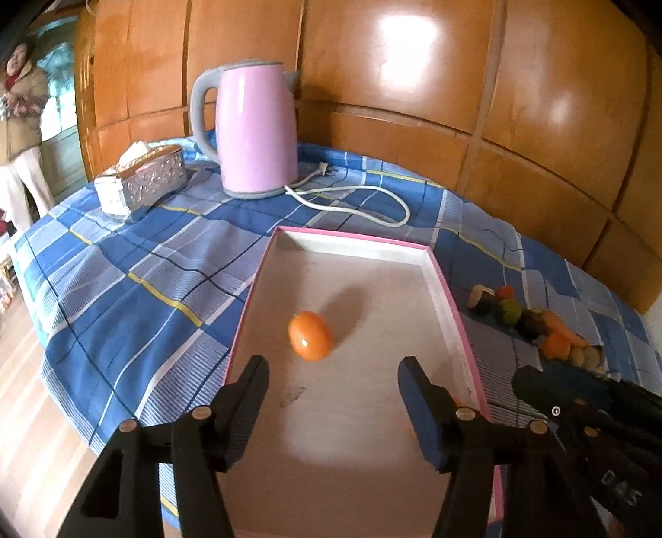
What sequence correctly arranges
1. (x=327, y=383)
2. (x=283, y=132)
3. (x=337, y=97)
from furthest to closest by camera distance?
(x=337, y=97)
(x=283, y=132)
(x=327, y=383)

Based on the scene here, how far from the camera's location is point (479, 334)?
0.251 meters

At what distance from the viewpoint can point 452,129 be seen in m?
0.432

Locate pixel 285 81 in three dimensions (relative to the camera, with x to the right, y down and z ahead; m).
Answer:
(-0.071, -0.298, 0.340)

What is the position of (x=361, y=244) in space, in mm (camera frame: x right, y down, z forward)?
(36, -29, 310)

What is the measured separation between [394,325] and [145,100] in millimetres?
1028

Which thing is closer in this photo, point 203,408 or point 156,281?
point 203,408

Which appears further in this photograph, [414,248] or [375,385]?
[414,248]

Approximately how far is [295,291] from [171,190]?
38.2 cm

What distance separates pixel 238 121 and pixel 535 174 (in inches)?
21.97

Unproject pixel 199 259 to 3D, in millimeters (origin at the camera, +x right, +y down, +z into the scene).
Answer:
(-155, -13, 289)

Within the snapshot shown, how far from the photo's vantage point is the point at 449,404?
2.99 inches

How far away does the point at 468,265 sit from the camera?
1.135 feet

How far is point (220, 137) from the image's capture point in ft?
1.243

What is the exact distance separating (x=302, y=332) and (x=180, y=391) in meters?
0.110

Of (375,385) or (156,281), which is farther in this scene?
(156,281)

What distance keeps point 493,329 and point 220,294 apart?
303 mm

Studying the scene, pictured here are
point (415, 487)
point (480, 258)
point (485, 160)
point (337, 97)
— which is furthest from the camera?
point (337, 97)

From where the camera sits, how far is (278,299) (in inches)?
9.89

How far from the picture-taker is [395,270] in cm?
30.6

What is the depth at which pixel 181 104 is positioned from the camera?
0.591 metres

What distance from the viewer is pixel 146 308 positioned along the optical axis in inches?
8.97

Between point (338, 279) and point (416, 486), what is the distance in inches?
8.39
